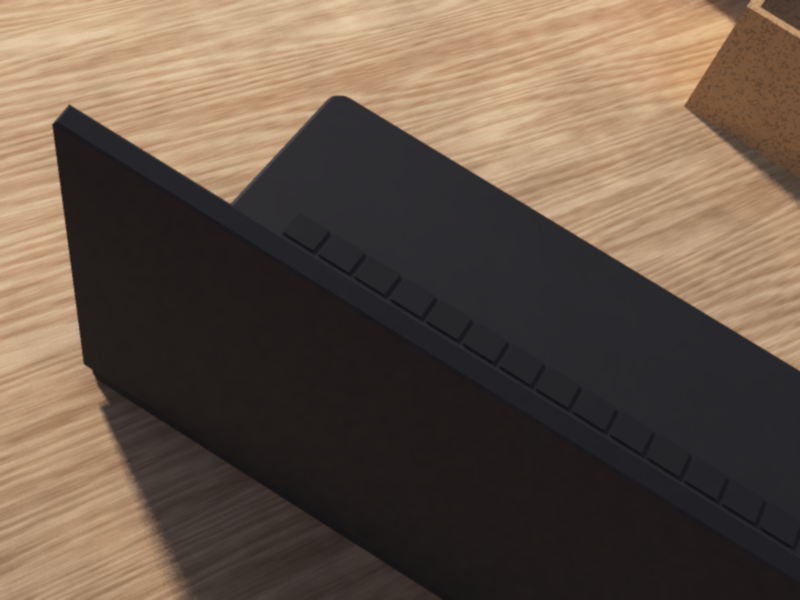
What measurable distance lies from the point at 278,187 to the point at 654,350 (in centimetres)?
19.1

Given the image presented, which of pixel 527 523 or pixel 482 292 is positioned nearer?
pixel 527 523

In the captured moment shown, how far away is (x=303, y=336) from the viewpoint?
1.457ft

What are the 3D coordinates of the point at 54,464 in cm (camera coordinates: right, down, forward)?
(-13.3, 6.3, 57.2)

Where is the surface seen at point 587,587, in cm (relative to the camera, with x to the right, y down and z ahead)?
(6.2, 9.4, 48.7)

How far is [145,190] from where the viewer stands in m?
0.42

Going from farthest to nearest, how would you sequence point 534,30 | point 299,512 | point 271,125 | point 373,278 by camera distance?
point 534,30, point 271,125, point 373,278, point 299,512

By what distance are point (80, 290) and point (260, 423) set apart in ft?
0.26

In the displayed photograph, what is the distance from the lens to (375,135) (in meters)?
0.73

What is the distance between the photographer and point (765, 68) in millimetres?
800

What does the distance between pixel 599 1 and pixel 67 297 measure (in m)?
0.40

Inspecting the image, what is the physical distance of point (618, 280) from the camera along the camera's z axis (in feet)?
2.35

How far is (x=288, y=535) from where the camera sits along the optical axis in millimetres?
585

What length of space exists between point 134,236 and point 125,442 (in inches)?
6.20

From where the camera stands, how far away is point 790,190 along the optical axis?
2.694 ft

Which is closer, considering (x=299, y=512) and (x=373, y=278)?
(x=299, y=512)

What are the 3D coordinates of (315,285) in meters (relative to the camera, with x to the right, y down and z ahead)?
(-0.023, -0.004, 0.410)

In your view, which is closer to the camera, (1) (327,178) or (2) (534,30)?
(1) (327,178)

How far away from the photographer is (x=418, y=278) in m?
0.68

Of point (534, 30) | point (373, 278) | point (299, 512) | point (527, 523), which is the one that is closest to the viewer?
point (527, 523)

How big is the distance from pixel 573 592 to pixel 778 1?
54.9 centimetres

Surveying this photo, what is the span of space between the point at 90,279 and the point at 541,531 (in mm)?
175

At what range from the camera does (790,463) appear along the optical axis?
676mm
